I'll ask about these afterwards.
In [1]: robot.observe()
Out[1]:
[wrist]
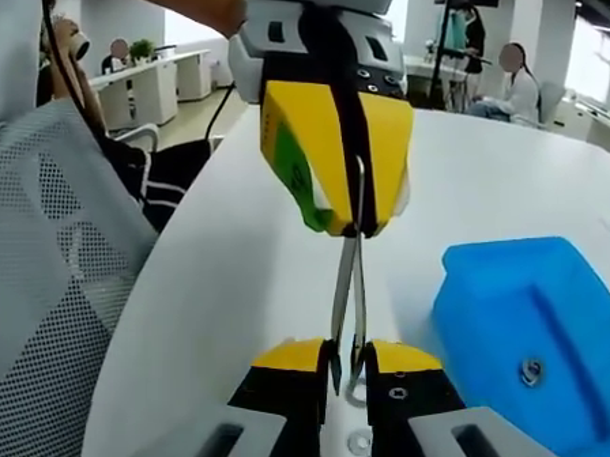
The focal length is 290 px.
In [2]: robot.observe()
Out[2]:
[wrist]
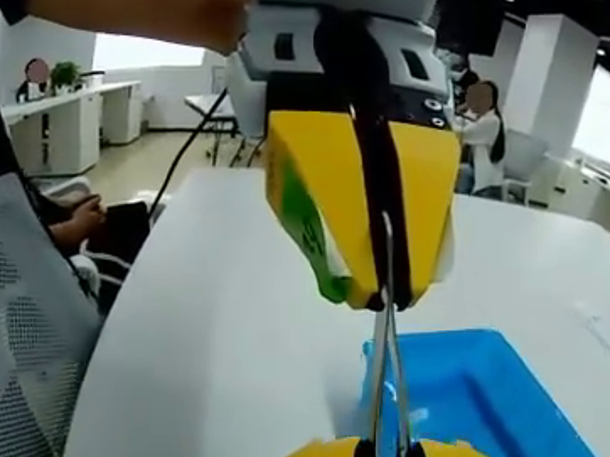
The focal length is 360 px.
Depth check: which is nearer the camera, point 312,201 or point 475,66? point 312,201
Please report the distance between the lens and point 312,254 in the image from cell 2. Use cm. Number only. 9
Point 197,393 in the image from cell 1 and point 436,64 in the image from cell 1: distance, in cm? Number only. 194
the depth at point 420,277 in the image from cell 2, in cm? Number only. 8
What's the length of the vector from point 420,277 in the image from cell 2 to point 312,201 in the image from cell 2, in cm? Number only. 3
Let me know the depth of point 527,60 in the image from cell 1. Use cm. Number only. 242
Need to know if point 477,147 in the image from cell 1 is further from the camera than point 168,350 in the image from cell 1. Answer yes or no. yes
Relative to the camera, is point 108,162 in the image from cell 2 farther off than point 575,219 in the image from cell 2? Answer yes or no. yes
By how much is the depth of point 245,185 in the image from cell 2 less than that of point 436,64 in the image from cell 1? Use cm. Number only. 81
